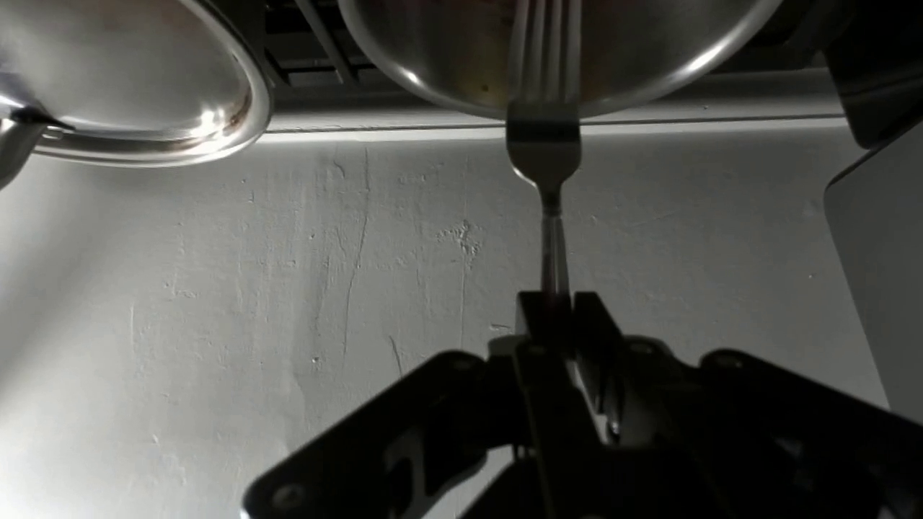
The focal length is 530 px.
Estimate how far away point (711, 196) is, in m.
0.44
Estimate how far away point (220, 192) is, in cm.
49.1
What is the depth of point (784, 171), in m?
0.44
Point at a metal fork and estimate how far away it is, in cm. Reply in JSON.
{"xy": [543, 109], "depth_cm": 17.9}
